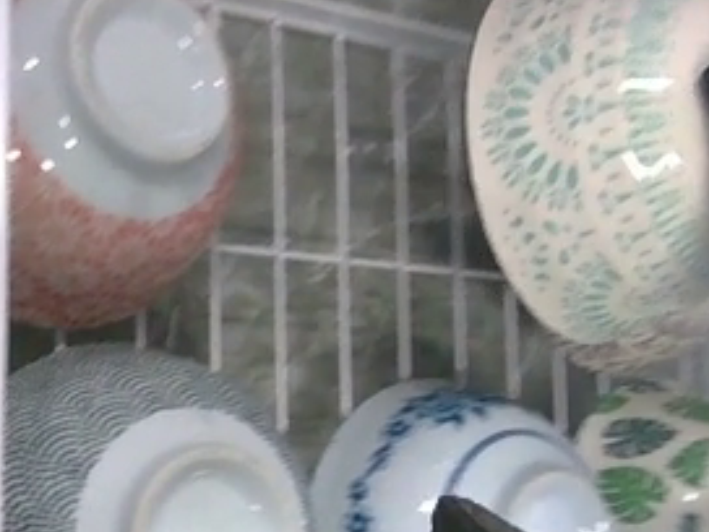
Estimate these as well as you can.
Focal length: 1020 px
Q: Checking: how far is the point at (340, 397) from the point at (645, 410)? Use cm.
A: Approximately 12.0 centimeters
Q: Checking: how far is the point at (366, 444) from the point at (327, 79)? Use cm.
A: Approximately 17.0 centimeters
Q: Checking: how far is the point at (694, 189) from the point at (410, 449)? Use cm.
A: Approximately 11.3 centimeters
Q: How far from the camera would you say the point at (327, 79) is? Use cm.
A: Approximately 43.8 centimeters
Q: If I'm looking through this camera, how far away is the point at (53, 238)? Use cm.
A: Approximately 25.6 centimeters
